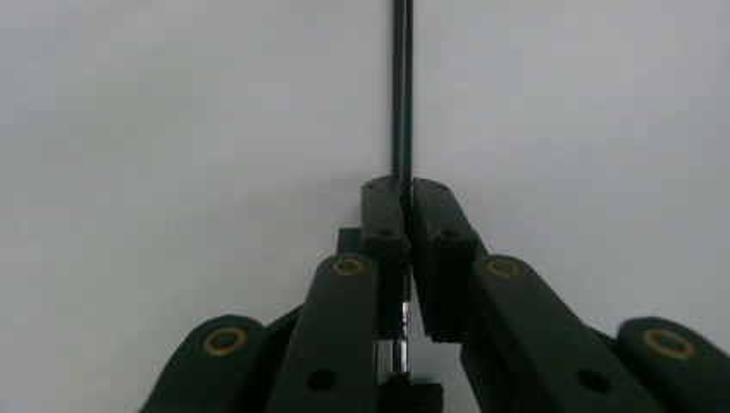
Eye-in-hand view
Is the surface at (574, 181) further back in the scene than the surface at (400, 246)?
Yes

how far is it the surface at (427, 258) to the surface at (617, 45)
0.097 m

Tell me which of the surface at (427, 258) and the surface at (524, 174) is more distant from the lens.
The surface at (524, 174)

